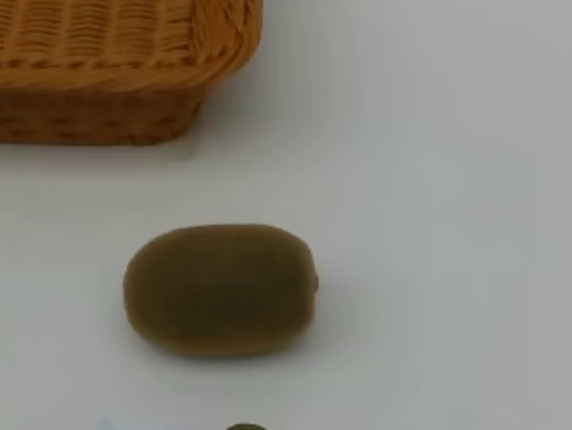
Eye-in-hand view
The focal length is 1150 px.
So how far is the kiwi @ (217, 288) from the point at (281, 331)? 3.0 centimetres
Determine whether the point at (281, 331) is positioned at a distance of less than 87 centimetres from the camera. yes
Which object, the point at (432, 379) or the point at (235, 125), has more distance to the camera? the point at (235, 125)
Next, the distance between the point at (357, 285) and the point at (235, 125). 11.7 centimetres
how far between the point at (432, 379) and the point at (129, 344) 12.5 centimetres
